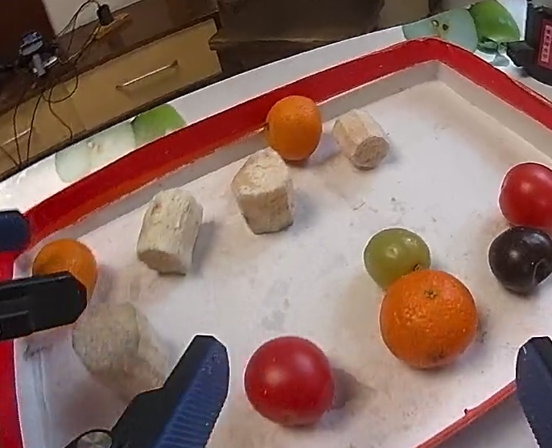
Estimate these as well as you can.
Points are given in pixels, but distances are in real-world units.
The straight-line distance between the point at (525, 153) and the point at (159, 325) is 21 cm.
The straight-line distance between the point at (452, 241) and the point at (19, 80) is 183 cm.
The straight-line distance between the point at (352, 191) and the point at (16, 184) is 23 cm.
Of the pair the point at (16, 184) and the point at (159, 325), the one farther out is the point at (16, 184).
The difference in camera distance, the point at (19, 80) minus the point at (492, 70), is 136 cm.
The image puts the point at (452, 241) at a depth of 22 cm.
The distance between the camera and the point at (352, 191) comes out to 25 cm.
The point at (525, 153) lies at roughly 24 cm from the camera.
